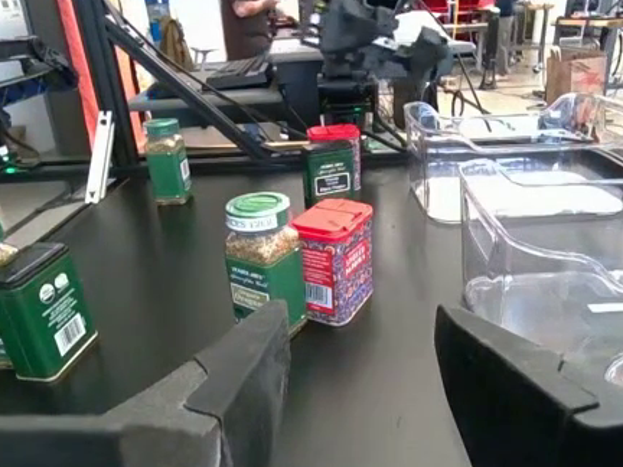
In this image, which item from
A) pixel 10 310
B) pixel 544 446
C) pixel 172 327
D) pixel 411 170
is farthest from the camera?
pixel 411 170

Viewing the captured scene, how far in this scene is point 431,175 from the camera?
61.6cm

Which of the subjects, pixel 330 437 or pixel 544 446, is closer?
pixel 544 446

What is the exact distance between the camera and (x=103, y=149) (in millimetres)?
737

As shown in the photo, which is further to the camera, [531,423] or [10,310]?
[10,310]

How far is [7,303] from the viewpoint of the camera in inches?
12.27

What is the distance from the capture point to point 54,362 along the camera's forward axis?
0.342 metres

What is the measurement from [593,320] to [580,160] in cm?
46.6

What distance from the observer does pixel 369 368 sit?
33.6cm

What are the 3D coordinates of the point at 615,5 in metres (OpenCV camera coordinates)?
(2.482, -1.870, 3.761)

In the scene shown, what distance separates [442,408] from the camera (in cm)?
29.6

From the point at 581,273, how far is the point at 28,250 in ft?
1.270

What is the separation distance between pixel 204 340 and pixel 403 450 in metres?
0.182

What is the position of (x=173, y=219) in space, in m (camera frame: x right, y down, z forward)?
(-0.184, -0.018, 0.623)

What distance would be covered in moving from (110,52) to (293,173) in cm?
33.4

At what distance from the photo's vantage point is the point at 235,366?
71mm

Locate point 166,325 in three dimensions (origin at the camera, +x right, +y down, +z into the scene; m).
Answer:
(-0.125, 0.079, 0.401)

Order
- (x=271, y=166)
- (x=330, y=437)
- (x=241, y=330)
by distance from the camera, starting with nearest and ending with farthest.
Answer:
(x=241, y=330) < (x=330, y=437) < (x=271, y=166)

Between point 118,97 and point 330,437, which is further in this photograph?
point 118,97

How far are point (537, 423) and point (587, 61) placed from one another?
4.359 m

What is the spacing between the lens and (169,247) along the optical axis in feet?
1.786

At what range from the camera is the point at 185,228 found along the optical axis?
0.591 m

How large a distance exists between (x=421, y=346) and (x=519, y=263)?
108mm
